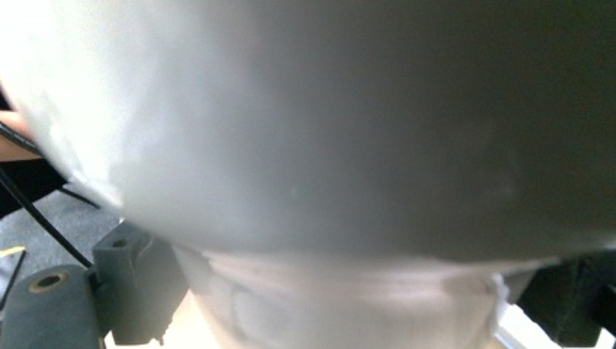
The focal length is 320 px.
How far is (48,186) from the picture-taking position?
4.396 ft

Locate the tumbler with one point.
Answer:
(327, 131)

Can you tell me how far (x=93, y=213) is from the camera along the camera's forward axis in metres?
1.466

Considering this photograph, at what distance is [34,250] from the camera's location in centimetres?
130.1

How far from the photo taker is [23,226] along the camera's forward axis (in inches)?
55.82

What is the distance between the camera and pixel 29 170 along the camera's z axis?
1.235 m

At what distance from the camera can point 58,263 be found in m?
1.242

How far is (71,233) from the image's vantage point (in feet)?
4.482
